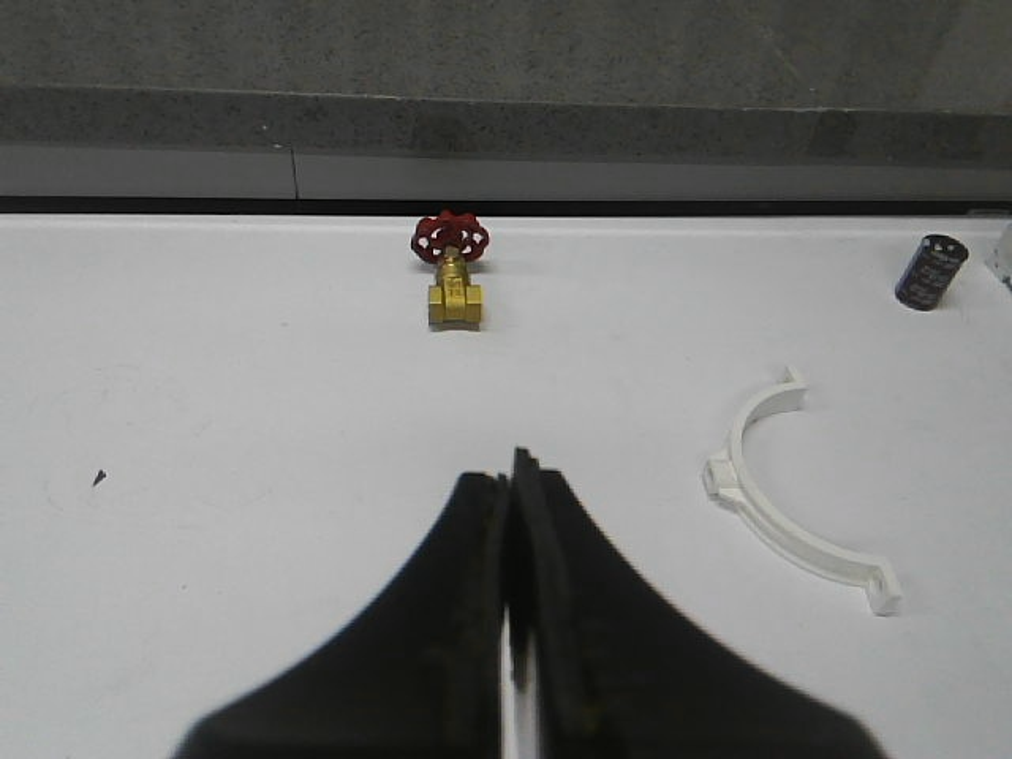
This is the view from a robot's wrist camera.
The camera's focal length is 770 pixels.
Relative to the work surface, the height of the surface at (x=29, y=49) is 10.1cm.
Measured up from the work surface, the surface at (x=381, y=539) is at 0.0cm.
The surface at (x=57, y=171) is 3.2cm above the work surface.
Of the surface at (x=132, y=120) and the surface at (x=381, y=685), the surface at (x=132, y=120) is lower.
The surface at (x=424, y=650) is 27.1cm above the work surface.
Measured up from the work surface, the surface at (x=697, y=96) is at 10.0cm.
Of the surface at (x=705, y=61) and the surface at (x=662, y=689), the surface at (x=705, y=61) is lower.
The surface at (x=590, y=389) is 0.0cm above the work surface.
